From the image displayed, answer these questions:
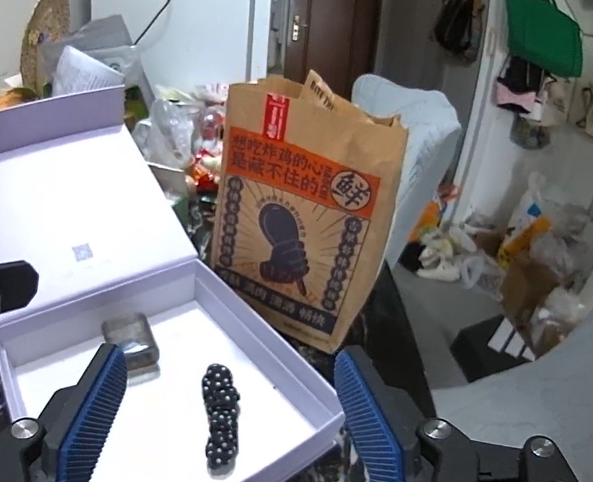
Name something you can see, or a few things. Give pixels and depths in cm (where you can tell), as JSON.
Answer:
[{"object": "small smoky transparent square case", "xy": [129, 342]}, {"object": "brown printed paper bag", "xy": [302, 207], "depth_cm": 33.2}, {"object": "open pale lilac gift box", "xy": [320, 393], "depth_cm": 29.1}, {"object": "black white-dotted hair clip", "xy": [218, 409], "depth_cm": 28.2}]

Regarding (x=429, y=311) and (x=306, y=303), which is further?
(x=429, y=311)

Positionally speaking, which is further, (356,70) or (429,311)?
(356,70)

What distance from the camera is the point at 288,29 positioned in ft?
11.185

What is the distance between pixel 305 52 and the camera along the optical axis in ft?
11.589

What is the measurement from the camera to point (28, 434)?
67mm

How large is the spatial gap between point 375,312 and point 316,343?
0.102m

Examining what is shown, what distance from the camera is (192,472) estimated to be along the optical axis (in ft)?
0.827

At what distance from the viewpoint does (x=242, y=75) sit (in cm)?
99.4

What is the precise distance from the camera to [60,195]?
359 millimetres

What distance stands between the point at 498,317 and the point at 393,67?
255.1cm

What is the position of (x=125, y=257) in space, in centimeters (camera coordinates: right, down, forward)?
(-16.6, 1.6, 35.4)

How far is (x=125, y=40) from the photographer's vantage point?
1.776 feet

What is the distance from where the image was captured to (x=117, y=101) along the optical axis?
1.412 feet

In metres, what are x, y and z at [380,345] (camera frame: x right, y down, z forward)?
(0.094, 0.112, 0.407)

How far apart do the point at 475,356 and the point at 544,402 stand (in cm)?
69.3

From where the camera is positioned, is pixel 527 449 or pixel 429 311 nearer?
pixel 527 449

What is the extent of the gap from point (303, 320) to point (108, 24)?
1.805ft
